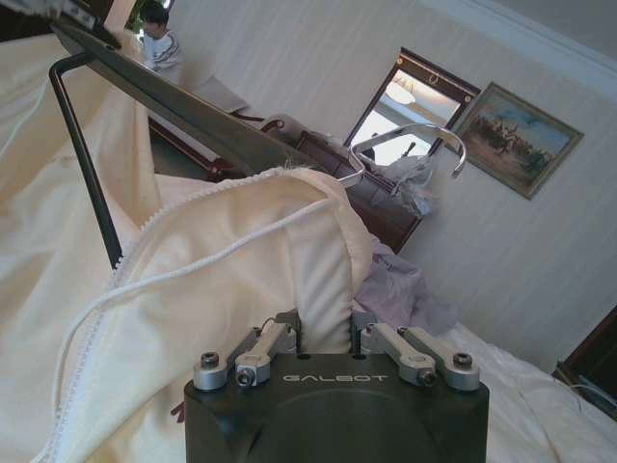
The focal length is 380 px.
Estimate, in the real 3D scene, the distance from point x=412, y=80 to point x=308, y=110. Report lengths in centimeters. Approx. 94.7 cm.
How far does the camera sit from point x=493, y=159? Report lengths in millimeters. Approx. 3048 mm.
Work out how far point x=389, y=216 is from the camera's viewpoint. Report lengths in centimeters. Approx. 286.7 cm.
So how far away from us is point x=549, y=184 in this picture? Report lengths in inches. Approx. 116.0 in.
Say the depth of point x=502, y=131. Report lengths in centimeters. Approx. 301.2 cm.
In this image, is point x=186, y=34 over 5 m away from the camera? No.
